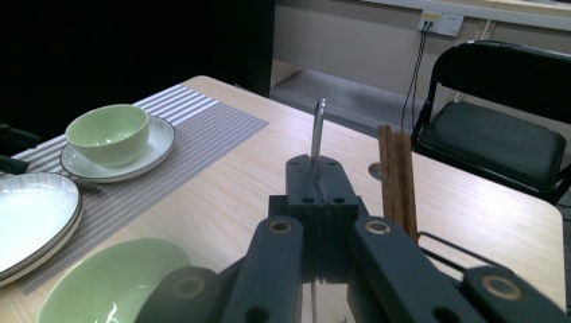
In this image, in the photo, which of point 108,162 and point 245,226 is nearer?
point 245,226

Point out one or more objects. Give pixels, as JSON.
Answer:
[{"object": "thin metal utensil handle", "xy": [317, 132]}]

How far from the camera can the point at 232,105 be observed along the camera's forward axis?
665mm

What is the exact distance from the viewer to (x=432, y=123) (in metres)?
1.040

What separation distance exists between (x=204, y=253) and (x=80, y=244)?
0.547ft

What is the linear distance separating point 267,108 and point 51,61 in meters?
1.141

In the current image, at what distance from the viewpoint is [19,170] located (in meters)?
0.423

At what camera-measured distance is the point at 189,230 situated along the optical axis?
1.316 feet

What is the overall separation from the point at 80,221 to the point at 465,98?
1.589m

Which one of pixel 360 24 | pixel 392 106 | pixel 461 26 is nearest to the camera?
pixel 461 26

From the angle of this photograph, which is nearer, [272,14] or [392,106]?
[272,14]

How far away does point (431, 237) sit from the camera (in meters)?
0.394

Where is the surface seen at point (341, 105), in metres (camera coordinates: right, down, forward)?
(0.385, -0.373, 1.990)

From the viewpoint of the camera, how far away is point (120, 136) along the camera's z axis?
0.531 metres

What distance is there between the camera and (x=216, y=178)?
0.481 meters

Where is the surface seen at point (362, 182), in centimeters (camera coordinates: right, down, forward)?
(12.7, 3.6, 47.7)

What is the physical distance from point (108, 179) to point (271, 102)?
372 millimetres

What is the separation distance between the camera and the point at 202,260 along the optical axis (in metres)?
0.367
